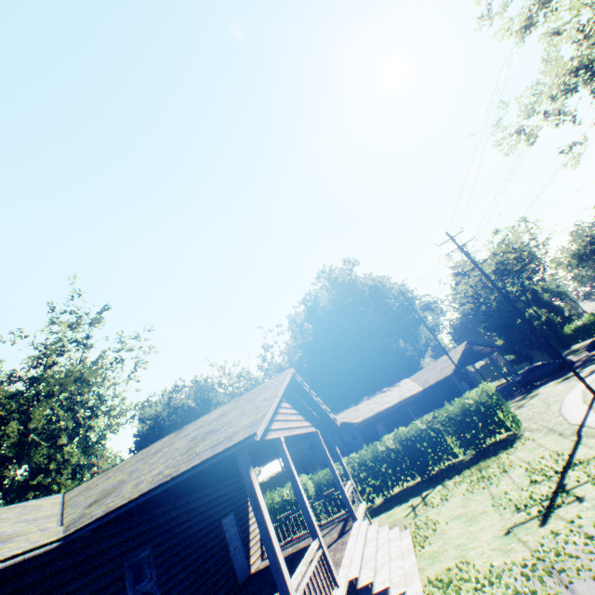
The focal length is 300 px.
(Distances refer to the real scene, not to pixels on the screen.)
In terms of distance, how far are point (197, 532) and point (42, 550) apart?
6.50 metres

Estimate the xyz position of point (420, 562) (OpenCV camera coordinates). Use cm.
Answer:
(349, 751, 842)

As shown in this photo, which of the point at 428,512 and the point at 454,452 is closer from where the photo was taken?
the point at 428,512

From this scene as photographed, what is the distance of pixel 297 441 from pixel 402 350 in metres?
38.6

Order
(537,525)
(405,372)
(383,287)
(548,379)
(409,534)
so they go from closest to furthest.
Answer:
(537,525)
(409,534)
(548,379)
(405,372)
(383,287)

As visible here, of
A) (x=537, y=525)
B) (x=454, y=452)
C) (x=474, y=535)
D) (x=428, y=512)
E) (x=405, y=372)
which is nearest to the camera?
(x=537, y=525)

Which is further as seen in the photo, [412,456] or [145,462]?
[412,456]

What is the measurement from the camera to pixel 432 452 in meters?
16.5

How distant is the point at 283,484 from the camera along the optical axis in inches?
3123

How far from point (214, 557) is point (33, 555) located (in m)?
7.42

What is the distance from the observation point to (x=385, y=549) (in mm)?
8812

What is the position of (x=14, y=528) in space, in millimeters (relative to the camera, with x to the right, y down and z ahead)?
(-6505, 5309, 6836)

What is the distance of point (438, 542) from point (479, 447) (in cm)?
877

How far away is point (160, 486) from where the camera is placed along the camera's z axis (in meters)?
5.62

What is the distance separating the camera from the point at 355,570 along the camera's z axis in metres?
7.41

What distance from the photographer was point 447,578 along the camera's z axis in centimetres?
712

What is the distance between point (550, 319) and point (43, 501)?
70050mm

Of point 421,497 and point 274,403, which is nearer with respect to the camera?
point 274,403

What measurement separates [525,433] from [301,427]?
12.6 meters

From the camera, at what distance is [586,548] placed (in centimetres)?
580

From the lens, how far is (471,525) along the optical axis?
8.98 m

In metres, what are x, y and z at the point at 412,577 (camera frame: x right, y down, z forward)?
(2.91, 7.11, 7.54)

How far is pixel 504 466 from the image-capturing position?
40.6ft
